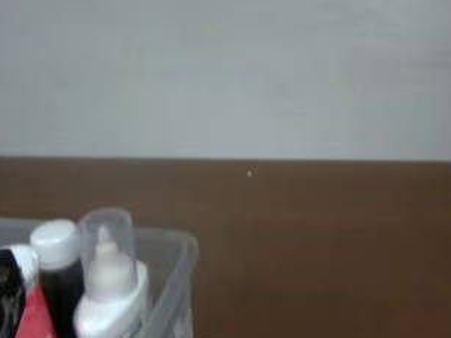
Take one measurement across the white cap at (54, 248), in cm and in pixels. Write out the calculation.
Physical size: about 3.1 cm
Edges: (54, 220), (54, 269)
Size in the image = 269 - 220 = 49 px
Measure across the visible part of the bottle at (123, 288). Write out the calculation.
Physical size: about 3.6 cm
Edges: (86, 288), (147, 288)
Size in the image = 147 - 86 = 61 px
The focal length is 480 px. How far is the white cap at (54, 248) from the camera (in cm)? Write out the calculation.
Depth = focal length * physical size / size in the image = 480 * 3.1 / 49 = 30.4 cm
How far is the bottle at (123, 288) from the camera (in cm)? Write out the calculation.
Depth = focal length * physical size / size in the image = 480 * 3.6 / 61 = 28.3 cm
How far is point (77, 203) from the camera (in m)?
0.581
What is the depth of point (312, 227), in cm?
50.7
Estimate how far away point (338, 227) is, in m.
0.504
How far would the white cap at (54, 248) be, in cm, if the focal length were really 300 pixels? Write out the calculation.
Depth = focal length * physical size / size in the image = 300 * 3.1 / 49 = 19.0 cm
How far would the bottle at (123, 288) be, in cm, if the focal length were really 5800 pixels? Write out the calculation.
Depth = focal length * physical size / size in the image = 5800 * 3.6 / 61 = 342.3 cm
